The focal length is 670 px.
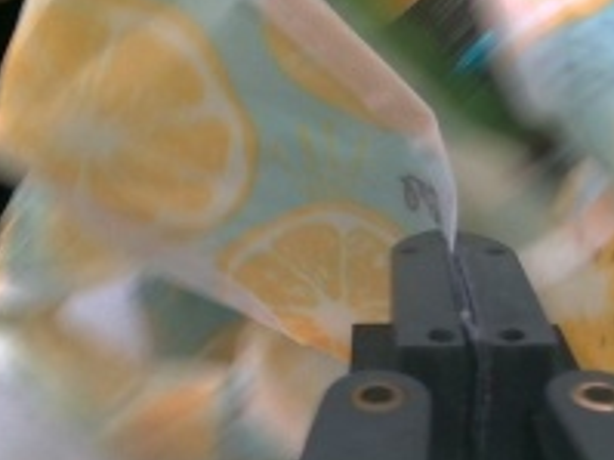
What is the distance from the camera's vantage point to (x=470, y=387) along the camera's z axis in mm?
78

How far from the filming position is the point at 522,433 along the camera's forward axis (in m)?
0.076

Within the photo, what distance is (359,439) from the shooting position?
0.203ft

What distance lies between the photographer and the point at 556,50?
0.377 feet

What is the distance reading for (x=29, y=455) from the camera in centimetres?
24.3

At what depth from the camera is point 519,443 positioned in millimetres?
76

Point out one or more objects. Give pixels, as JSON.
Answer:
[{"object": "bag", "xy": [414, 146]}]

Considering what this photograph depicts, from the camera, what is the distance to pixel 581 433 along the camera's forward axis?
0.195 ft

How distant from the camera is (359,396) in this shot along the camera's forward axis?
0.069 m
